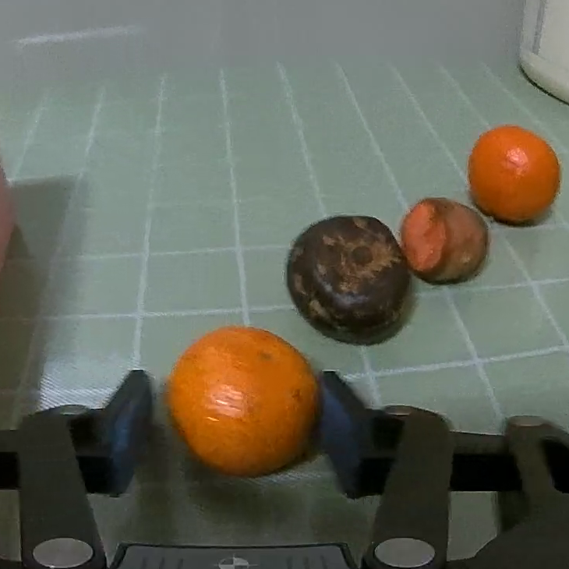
**If a detector's box slid from the dark brown fruit at [348, 277] onto the orange at [245, 401] by mistake, did it slide right or left?**
left

**If the arm is centered on the dark brown fruit at [348, 277] and needs to be centered on the orange at [245, 401], does it move left or right in the camera view?**
left

**Scanning the photo from top to bottom, which of the reddish-brown fruit at [446, 241] or the orange at [245, 401] would you reach first?**
the reddish-brown fruit

